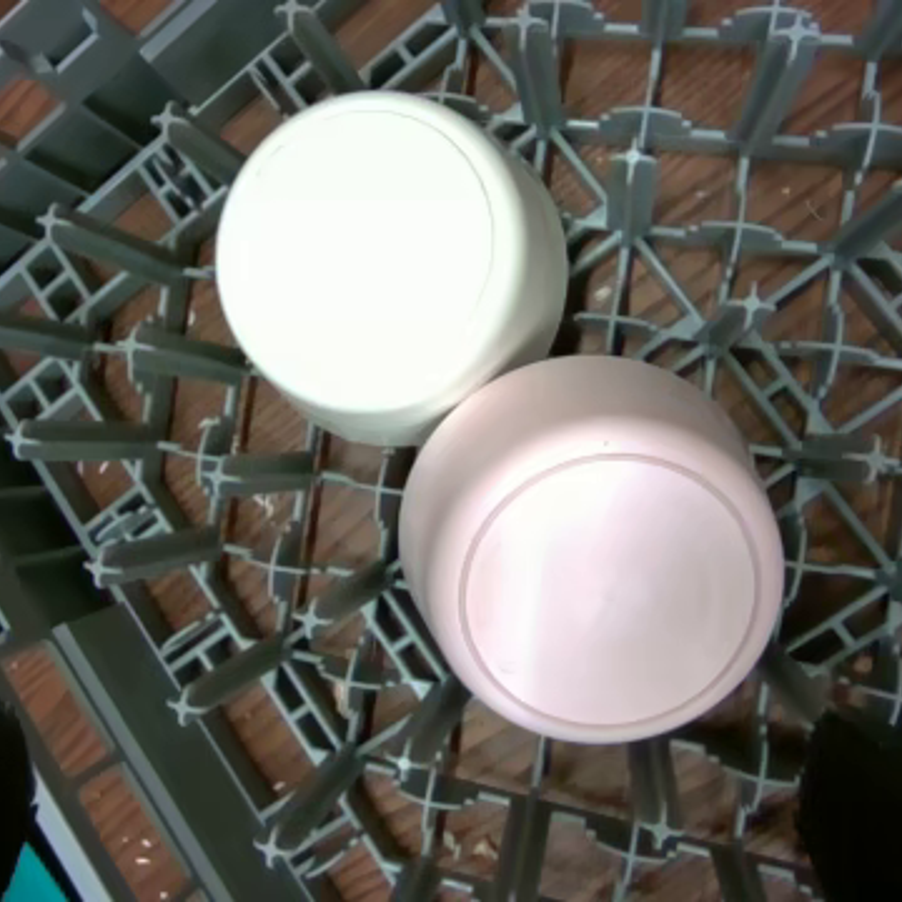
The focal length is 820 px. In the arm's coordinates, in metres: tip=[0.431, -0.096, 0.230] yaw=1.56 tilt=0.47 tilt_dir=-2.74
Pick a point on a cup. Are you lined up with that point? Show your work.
Cup: at (590, 547)
Going straight down, the gripper lands at: (511, 577)
Offset right in the image ≈ 0.021 m
Offset up in the image ≈ 0.009 m
Image right, in the arm's axes = (cos(yaw), sin(yaw)) = (cos(1.56), sin(1.56)) = (0.011, 1.000)
Image up, in the arm's axes = (-sin(yaw), cos(yaw)) = (-1.000, 0.011)
Move = offset right * image right + offset up * image up = 0.021 * (0.011, 1.000) + 0.009 * (-1.000, 0.011) = (-0.009, 0.021) m
Target = tip + move = (0.431, -0.096) + (-0.009, 0.021) = (0.422, -0.075) m
Length of the move = sqrt((-0.009)^2 + 0.021^2) = 0.023 m
Lined up (within 0.02 m)? 0.023 >= 0.02, so no
